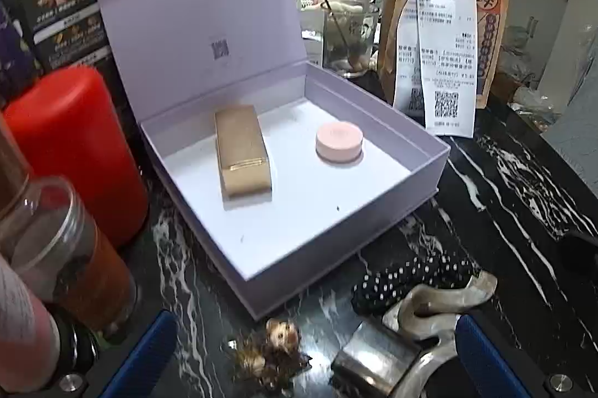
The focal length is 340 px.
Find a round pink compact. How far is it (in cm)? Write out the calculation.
Pixel: (340, 139)
Edges: (316, 142), (362, 142)
Span in the image = 362 - 316 = 46 px
True span ~ 4.8 cm
Depth = focal length * true span / span in the image = 340 * 4.8 / 46 = 35.5 cm
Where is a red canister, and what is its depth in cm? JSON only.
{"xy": [65, 127], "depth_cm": 18.0}
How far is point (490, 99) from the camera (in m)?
0.476
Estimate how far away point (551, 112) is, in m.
1.377
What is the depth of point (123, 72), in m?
0.275
